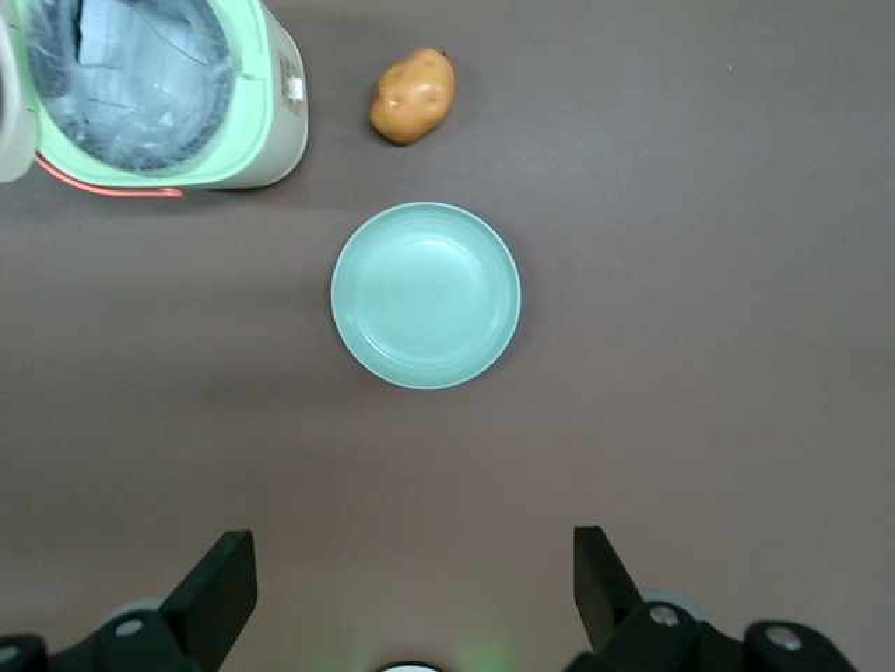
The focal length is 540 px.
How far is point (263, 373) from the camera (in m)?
0.60
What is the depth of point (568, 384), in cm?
61.0
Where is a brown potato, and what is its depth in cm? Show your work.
Pixel: (414, 91)
Edges: (373, 124), (452, 69)
Span in the image = sqrt((452 - 373)^2 + (124 - 69)^2) = 96 px
Actual span: about 9.0 cm
Depth = focal length * actual span / span in the image = 540 * 9.0 / 96 = 50.6 cm
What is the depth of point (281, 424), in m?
0.61
